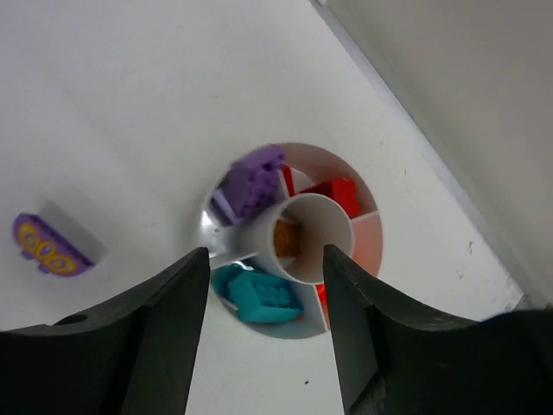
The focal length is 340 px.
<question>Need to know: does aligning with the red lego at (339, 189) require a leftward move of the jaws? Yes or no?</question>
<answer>No</answer>
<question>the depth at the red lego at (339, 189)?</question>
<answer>27.2 centimetres</answer>
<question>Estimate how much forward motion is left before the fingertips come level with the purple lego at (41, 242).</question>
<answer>6.4 centimetres</answer>
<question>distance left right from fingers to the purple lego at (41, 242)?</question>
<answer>Left: 17.3 centimetres</answer>
